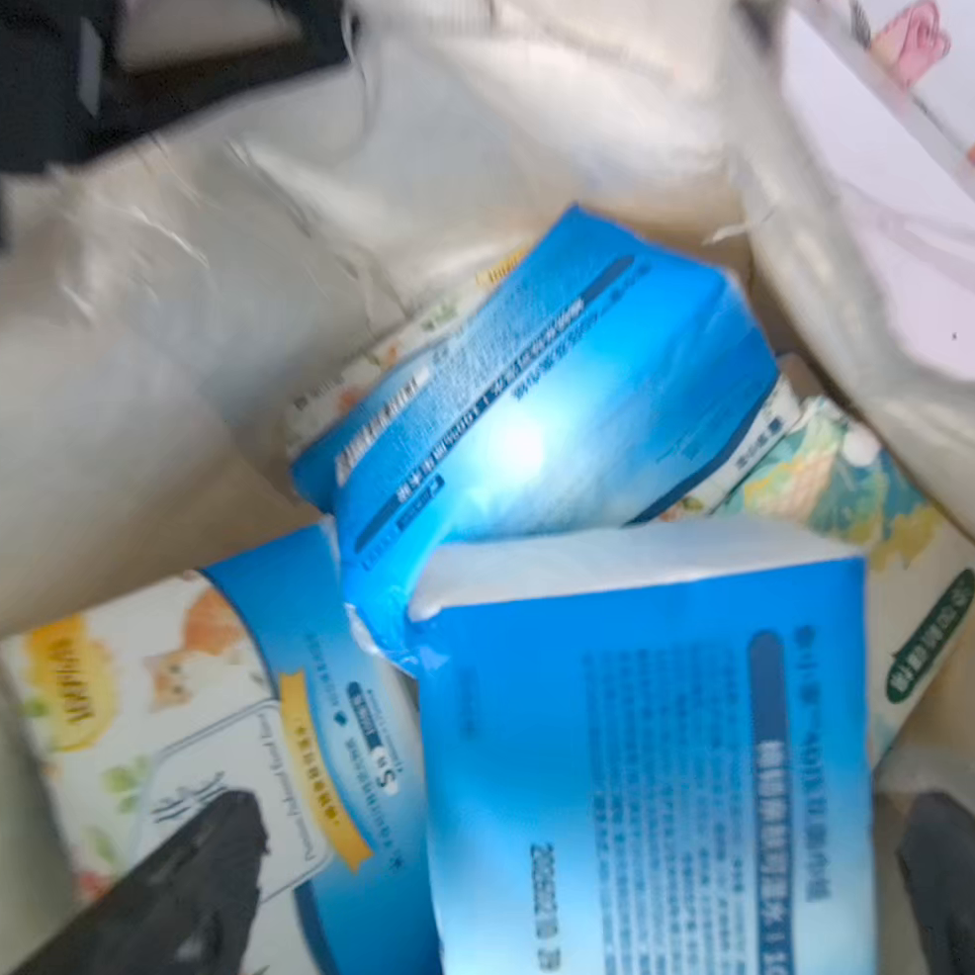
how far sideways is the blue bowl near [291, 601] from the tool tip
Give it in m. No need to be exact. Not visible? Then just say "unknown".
unknown
Point to any tissue packs, then give the depth in m. Not visible? Then just say "unknown".
[639, 761], 0.13 m
